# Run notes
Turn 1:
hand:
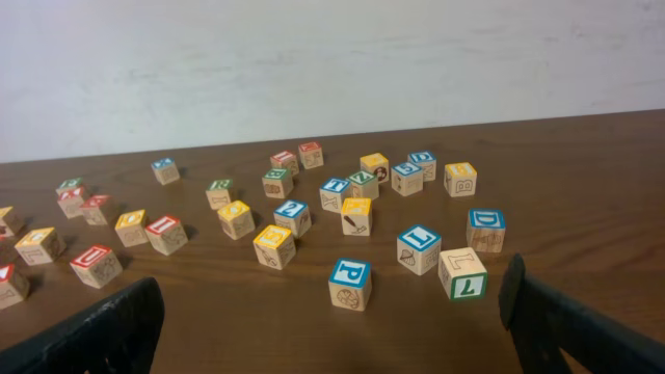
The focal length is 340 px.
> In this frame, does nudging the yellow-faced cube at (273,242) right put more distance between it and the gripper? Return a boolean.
False
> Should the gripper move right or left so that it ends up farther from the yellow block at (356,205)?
Left
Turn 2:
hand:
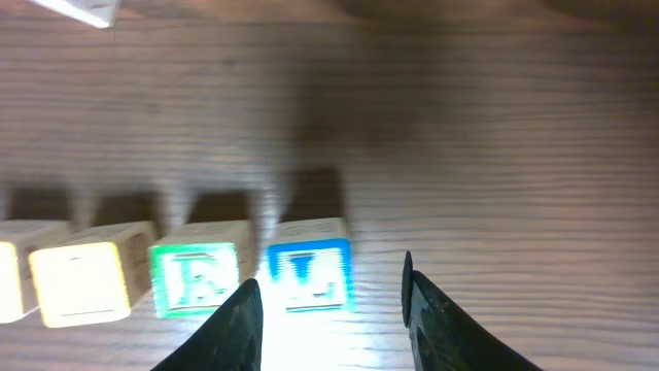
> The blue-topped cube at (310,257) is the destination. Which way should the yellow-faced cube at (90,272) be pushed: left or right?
Right
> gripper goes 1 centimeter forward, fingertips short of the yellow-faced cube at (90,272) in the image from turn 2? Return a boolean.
True
